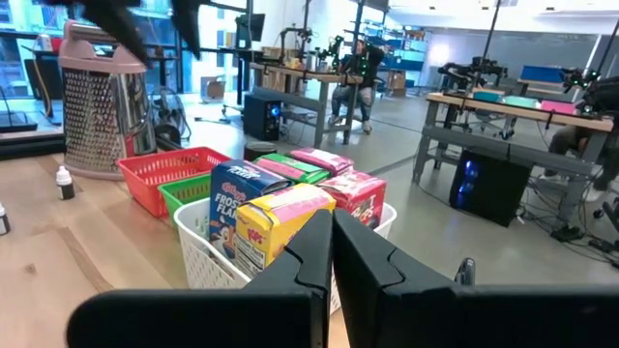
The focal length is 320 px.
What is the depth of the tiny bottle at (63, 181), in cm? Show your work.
Real size ≈ 4.9 cm
Endpoints: (61, 165), (67, 198)
Size in the image = √((67 - 61)² + (198 - 165)²) = 34 px
Depth = focal length · real size / size in the image = 320 · 4.9 / 34 = 46.1 cm
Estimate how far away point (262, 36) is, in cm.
350.4
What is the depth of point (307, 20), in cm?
335.2
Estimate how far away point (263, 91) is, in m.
3.31
